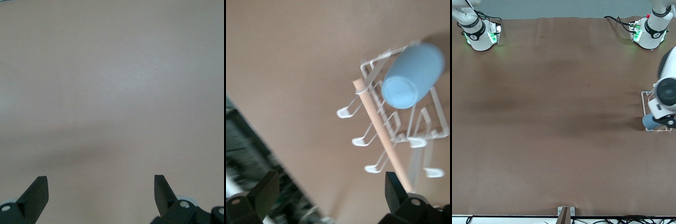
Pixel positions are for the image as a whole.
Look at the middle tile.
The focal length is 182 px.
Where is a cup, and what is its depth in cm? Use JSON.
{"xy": [411, 77], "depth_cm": 23.5}
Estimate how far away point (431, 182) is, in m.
0.534
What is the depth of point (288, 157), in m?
0.814
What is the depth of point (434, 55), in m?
0.296
